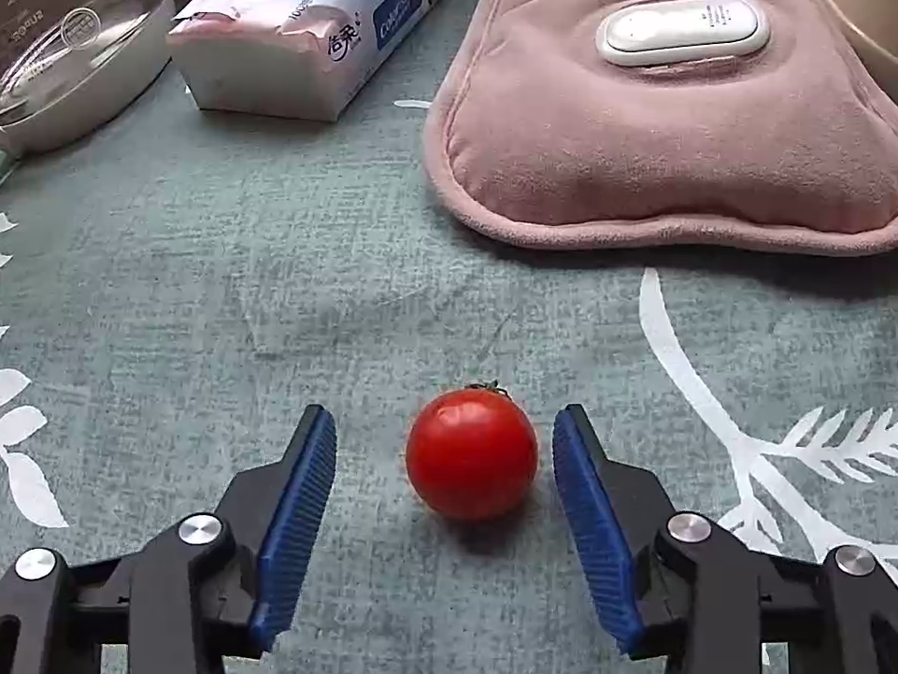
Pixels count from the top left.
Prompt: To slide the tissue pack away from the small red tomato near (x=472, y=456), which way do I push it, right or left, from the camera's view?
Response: left

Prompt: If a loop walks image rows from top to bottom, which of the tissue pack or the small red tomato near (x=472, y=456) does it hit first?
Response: the tissue pack

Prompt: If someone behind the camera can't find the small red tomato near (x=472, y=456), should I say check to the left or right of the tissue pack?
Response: right

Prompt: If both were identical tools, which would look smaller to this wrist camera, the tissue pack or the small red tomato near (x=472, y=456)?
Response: the tissue pack

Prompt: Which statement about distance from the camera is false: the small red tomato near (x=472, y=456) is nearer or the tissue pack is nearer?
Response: the tissue pack is nearer

